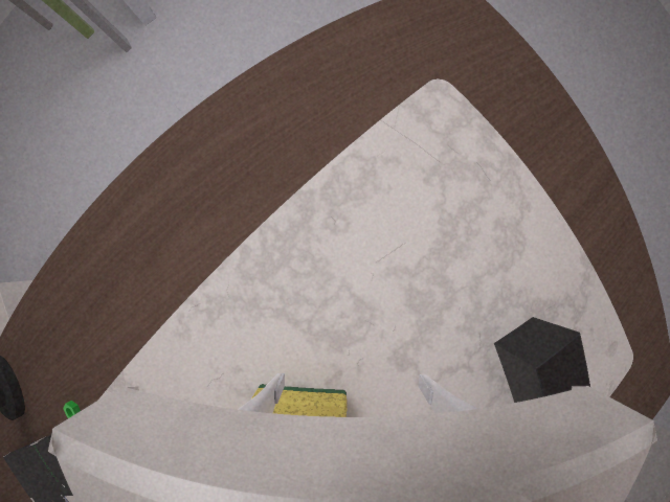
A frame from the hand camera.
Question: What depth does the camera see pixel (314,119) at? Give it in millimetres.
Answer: 214

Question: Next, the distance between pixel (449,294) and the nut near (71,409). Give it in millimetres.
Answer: 380

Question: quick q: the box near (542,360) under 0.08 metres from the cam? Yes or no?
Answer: no

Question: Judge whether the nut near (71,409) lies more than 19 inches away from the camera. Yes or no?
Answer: no

